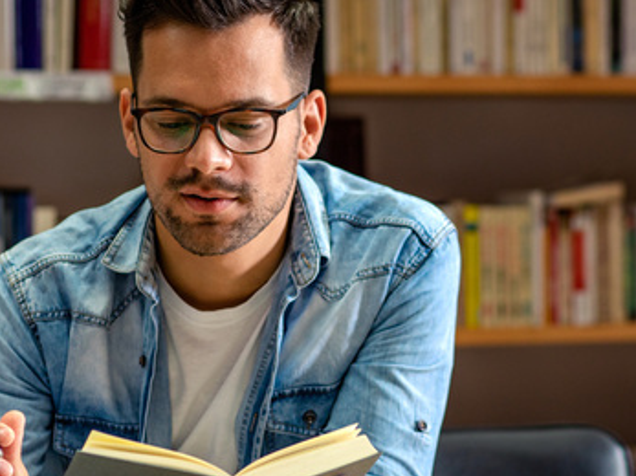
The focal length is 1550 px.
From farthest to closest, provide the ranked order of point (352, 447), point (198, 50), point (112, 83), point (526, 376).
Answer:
point (526, 376), point (112, 83), point (198, 50), point (352, 447)

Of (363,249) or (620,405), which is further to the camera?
(620,405)

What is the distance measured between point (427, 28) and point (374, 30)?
0.34 feet

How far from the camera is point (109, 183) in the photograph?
3.00 meters

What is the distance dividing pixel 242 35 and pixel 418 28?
134 cm

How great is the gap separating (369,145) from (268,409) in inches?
60.5

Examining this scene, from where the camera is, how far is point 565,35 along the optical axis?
296 cm

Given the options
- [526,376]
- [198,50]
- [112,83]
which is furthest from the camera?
[526,376]

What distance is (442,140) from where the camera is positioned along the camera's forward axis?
3.18 m

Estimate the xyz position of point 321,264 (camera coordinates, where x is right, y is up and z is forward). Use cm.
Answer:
(0, -3, 170)

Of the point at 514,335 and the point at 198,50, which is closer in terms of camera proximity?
the point at 198,50

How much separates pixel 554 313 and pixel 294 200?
51.6 inches

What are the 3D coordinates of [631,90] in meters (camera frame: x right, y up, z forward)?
(0.59, 0.28, 2.93)

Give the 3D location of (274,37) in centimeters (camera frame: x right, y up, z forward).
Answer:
(-5, 21, 162)

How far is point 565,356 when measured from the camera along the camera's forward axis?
10.7 feet

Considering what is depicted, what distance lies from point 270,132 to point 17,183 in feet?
4.84

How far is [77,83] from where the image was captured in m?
2.65

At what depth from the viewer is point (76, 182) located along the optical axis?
2.98 meters

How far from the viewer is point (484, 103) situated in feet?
10.5

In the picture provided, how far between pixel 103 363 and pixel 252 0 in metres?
0.41

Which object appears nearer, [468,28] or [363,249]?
[363,249]

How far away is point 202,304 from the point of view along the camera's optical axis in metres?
1.72

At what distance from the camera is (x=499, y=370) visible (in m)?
3.21
